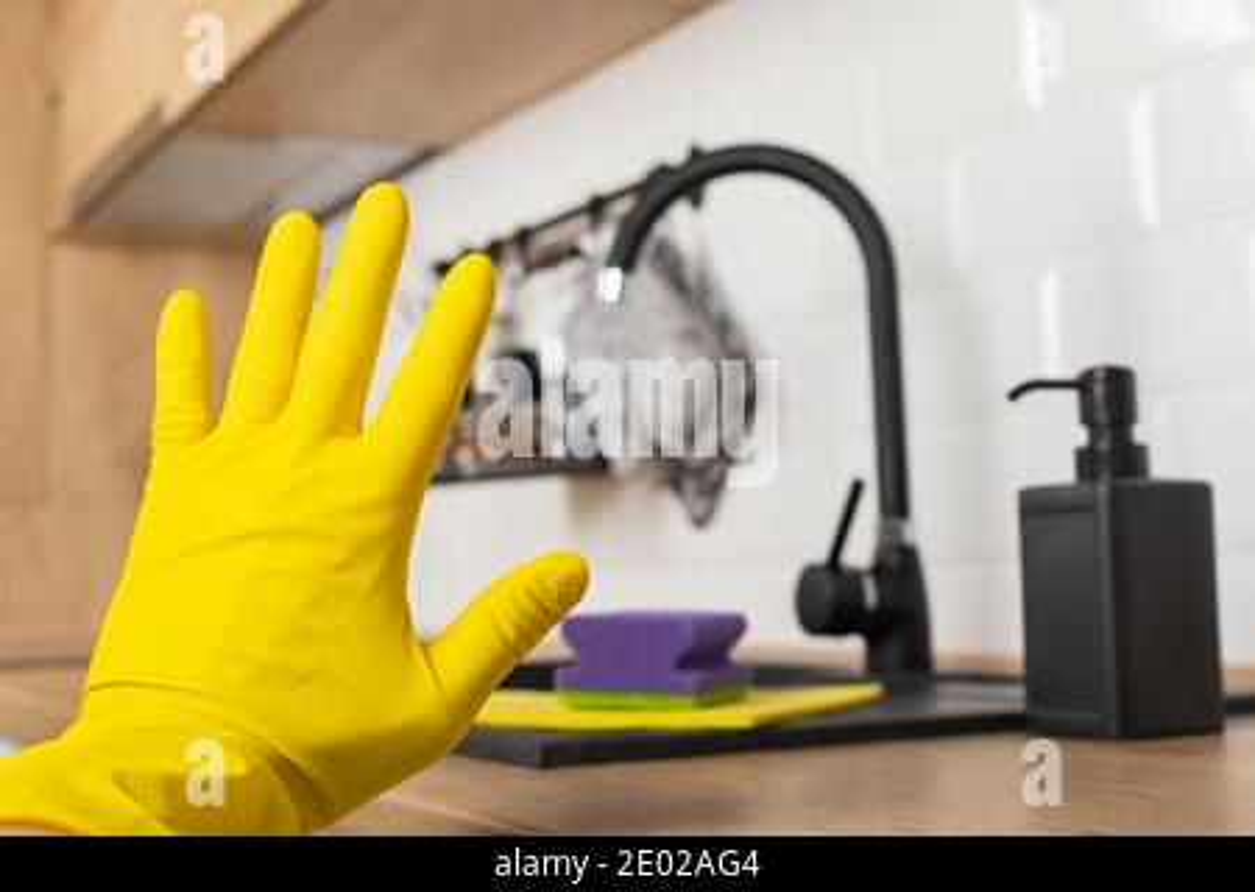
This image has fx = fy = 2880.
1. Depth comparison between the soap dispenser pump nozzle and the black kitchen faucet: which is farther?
The black kitchen faucet
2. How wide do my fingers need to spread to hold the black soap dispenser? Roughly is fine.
0.1 meters
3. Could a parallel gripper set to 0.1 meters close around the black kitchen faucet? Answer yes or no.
No
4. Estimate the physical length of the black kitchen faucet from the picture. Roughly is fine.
0.3 meters
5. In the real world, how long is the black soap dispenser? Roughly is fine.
0.2 meters
